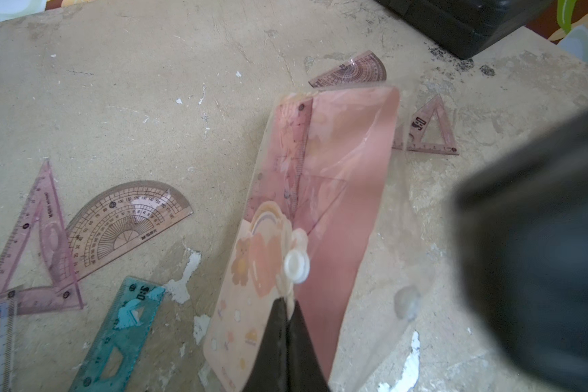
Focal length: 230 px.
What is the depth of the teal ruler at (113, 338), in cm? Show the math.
Actual size ≈ 3.1 cm
Opposite edges: (98, 331), (140, 351)
Apparent size = √((140 - 98)² + (351 - 331)²) = 47 px
Distance from the camera = focal length · actual size / apparent size = 230 · 3.1 / 47 = 15.2 cm
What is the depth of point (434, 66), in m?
0.283
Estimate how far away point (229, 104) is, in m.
0.239
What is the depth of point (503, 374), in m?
0.147
